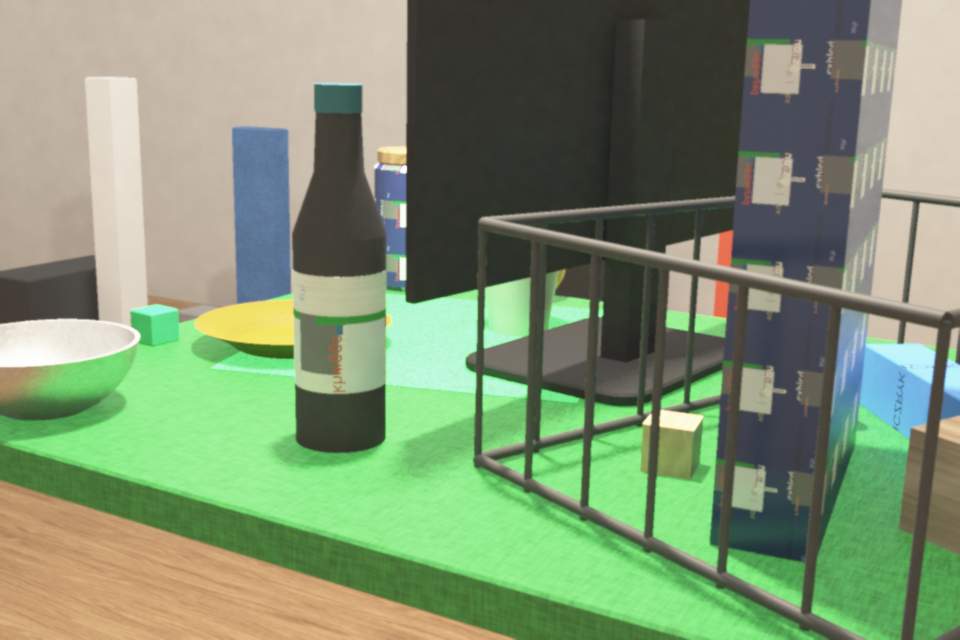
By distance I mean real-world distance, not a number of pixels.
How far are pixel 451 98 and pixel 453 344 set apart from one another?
0.315 m

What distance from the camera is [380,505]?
0.621 metres

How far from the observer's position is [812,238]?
52.5cm

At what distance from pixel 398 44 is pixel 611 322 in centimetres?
312.5

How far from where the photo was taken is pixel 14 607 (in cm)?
200.8

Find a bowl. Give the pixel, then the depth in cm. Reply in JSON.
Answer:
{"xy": [62, 379], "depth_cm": 71.8}

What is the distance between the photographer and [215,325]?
0.963m

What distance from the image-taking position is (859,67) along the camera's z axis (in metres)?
0.502

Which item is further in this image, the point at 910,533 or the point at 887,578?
the point at 910,533

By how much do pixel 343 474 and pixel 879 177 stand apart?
37.2 centimetres

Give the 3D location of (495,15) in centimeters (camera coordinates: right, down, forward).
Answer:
(1.0, -20.3, 73.0)

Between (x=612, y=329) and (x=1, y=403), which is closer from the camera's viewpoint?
(x=1, y=403)

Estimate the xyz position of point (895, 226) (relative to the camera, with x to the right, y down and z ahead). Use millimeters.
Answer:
(1205, -271, 3171)

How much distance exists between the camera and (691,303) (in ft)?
2.545

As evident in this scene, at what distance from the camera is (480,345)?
0.664 metres

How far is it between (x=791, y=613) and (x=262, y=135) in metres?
2.351

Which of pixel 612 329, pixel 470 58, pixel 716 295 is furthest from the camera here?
pixel 716 295

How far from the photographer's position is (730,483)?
1.698 ft

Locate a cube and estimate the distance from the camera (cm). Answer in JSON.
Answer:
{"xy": [675, 444], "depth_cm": 66.9}
